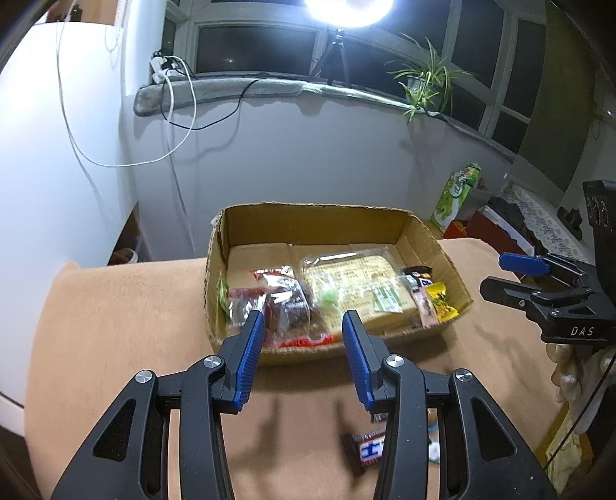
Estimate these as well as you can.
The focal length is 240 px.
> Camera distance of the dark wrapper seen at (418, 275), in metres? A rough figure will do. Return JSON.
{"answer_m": 0.25}
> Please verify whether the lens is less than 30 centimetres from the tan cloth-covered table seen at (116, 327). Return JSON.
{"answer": true}
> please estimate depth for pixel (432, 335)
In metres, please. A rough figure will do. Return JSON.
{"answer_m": 0.24}
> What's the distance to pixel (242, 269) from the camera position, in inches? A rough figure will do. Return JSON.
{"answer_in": 11}
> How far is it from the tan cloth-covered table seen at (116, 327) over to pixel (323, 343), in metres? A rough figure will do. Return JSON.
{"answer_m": 0.22}
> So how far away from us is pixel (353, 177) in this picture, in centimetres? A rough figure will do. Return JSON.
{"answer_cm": 70}
